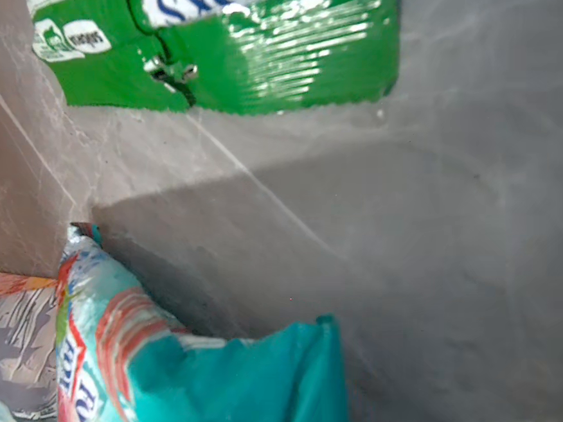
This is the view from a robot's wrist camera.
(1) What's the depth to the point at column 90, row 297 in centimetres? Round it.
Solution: 12 centimeters.
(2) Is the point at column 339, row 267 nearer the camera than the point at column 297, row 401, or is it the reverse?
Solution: The point at column 297, row 401.
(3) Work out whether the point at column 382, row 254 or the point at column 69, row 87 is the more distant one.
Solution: The point at column 69, row 87.
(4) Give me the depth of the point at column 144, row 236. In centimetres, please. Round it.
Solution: 15 centimeters.
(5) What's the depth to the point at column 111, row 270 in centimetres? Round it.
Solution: 13 centimeters.
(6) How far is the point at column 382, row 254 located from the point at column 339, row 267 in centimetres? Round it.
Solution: 1 centimeter.
